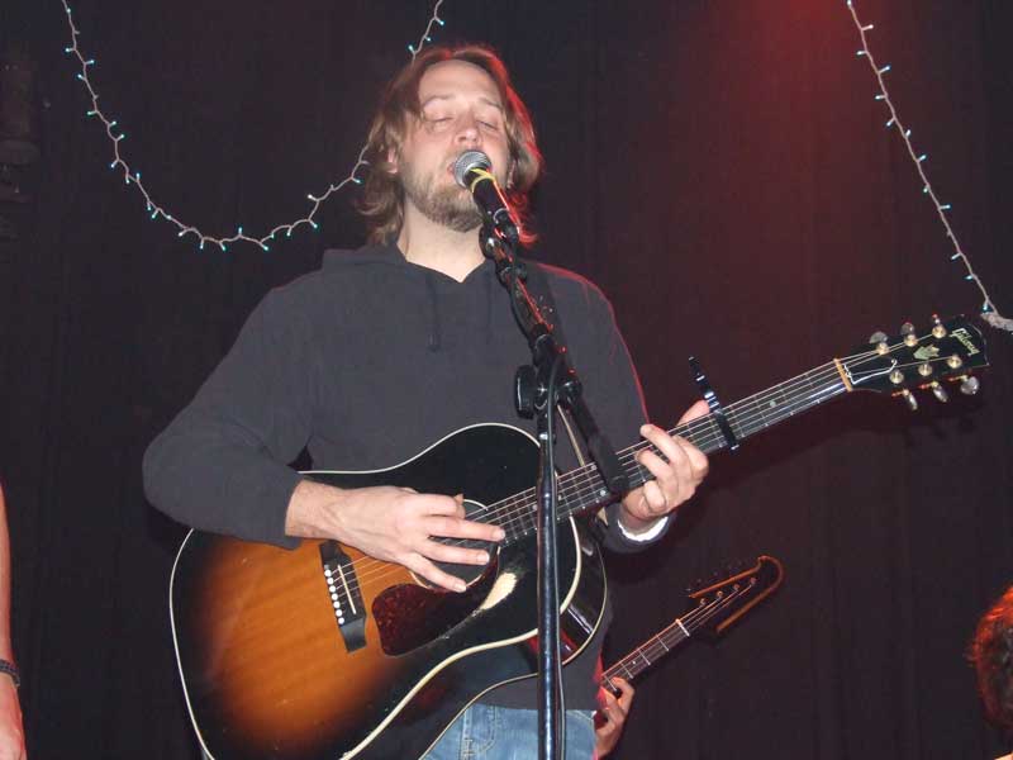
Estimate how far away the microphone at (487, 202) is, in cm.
203.7
